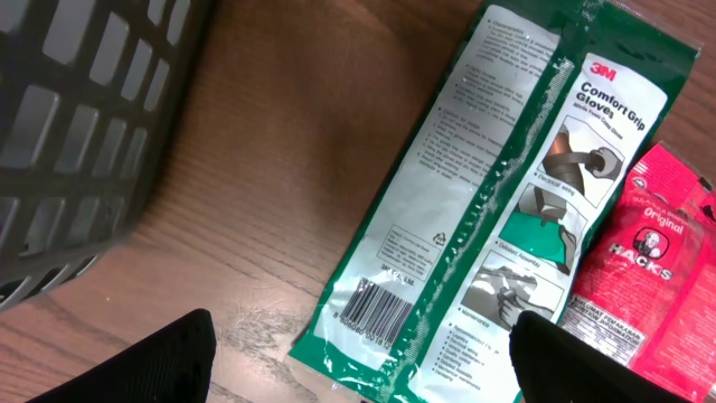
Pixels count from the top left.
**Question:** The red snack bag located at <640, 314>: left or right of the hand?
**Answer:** The red snack bag located at <640, 314>? right.

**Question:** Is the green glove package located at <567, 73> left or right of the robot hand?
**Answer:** I'm going with right.

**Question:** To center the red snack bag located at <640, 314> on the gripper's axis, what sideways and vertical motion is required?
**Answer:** The sideways and vertical offset from the gripper's axis to the red snack bag located at <640, 314> is 16.4 cm right and 7.8 cm down.

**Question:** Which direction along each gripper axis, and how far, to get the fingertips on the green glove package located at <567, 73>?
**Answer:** It's 13.1 cm right, 4.5 cm up and 16.9 cm forward in the gripper's frame.

